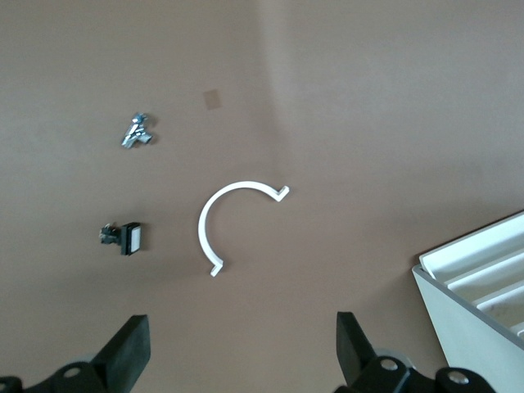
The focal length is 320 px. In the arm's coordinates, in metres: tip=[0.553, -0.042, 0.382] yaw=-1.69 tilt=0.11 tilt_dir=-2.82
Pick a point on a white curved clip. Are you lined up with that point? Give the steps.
White curved clip: at (277, 196)
Going straight down, the gripper lands at: (247, 193)
Gap right in the image ≈ 0.050 m
Gap up in the image ≈ -0.003 m
Image right, in the arm's axes = (cos(yaw), sin(yaw)) = (cos(-1.69), sin(-1.69)) = (-0.119, -0.993)
Image up, in the arm's axes = (-sin(yaw), cos(yaw)) = (0.993, -0.119)
Move = gap right · image right + gap up · image up = 0.050 · (-0.119, -0.993) + (-0.003) · (0.993, -0.119) = (-0.009, -0.049) m
Goal = tip + move = (0.553, -0.042) + (-0.009, -0.049) = (0.544, -0.091) m
Distance to move = √((-0.009)² + (-0.049)²) = 0.050 m
Lined up (within 0.02 m)? 0.050 ≥ 0.02, so no
